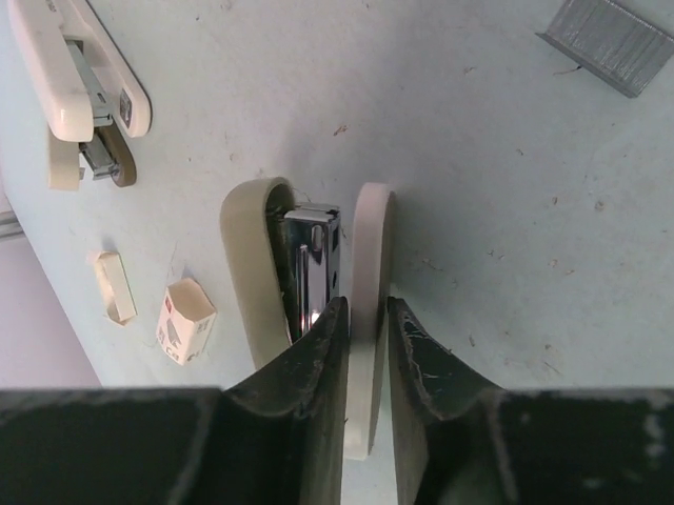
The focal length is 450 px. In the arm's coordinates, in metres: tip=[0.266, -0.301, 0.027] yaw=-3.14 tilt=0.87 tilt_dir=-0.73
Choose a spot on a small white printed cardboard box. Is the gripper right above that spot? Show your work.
Small white printed cardboard box: pixel (185, 310)
Going straight down, the gripper lands at: (400, 291)
Error right in the image: about -0.146 m
Error up in the image: about -0.052 m
Image right, in the arm's axes = (cos(yaw), sin(yaw)) = (cos(-3.14), sin(-3.14)) = (-1.000, -0.002)
Image up, in the arm's axes = (-sin(yaw), cos(yaw)) = (0.002, -1.000)
Move = error right * image right + error up * image up = -0.146 * (-1.000, -0.002) + (-0.052) * (0.002, -1.000) = (0.146, 0.052) m
New position = tip + move = (0.266, -0.301) + (0.146, 0.052) = (0.412, -0.249) m
Length of the move = sqrt(0.146^2 + 0.052^2) = 0.155 m
Lined up (within 0.02 m)? 0.155 >= 0.02, so no
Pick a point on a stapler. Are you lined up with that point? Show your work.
Stapler: pixel (93, 99)
Going straight down, the gripper lands at: (400, 291)
Error right in the image: about -0.187 m
Error up in the image: about 0.064 m
Image right, in the arm's axes = (cos(yaw), sin(yaw)) = (cos(-3.14), sin(-3.14)) = (-1.000, -0.002)
Image up, in the arm's axes = (-sin(yaw), cos(yaw)) = (0.002, -1.000)
Move = error right * image right + error up * image up = -0.187 * (-1.000, -0.002) + 0.064 * (0.002, -1.000) = (0.187, -0.064) m
New position = tip + move = (0.266, -0.301) + (0.187, -0.064) = (0.453, -0.365) m
Length of the move = sqrt(0.187^2 + (-0.064)^2) = 0.198 m
Lined up (within 0.02 m)? 0.198 >= 0.02, so no
